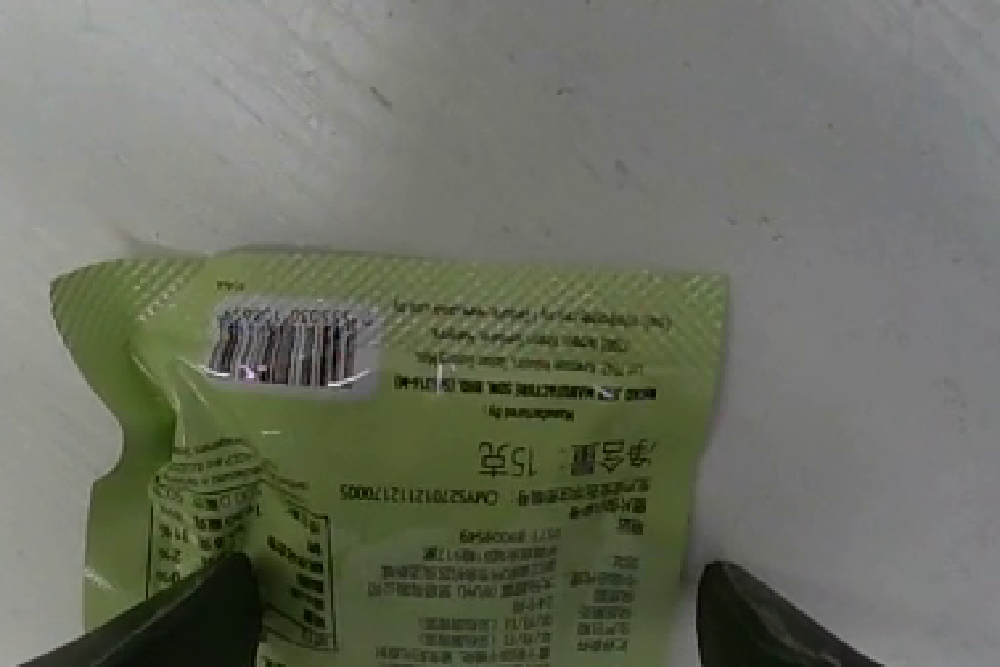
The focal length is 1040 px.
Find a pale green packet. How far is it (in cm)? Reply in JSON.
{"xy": [414, 520], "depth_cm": 13.7}
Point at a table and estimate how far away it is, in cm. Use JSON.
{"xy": [943, 56], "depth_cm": 10.8}
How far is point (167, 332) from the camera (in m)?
0.134
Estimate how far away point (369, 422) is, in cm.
13.2
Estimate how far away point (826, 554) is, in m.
0.143
